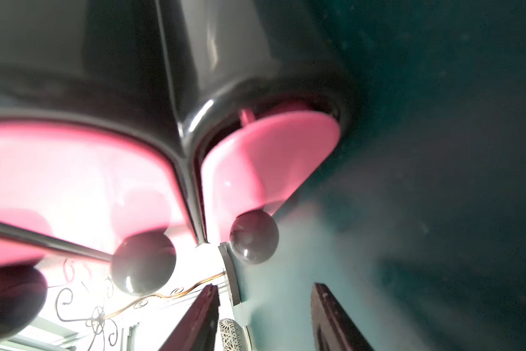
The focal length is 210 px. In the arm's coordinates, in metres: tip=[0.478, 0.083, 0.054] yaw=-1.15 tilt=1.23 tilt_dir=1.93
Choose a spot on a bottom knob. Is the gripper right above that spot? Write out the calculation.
Bottom knob: at (254, 235)
Spot straight below the gripper: (338, 273)
Gap right in the image ≈ -0.026 m
Gap up in the image ≈ 0.013 m
Image right, in the arm's axes = (cos(yaw), sin(yaw)) = (cos(-1.15), sin(-1.15)) = (0.408, -0.913)
Image up, in the arm's axes = (-sin(yaw), cos(yaw)) = (0.913, 0.408)
Move = gap right × image right + gap up × image up = -0.026 × (0.408, -0.913) + 0.013 × (0.913, 0.408) = (0.001, 0.029) m
Target = tip + move = (0.478, 0.083) + (0.001, 0.029) = (0.479, 0.112) m
Length of the move = √(0.001² + 0.029²) = 0.029 m
Lined up (within 0.02 m)? 0.029 ≥ 0.02, so no
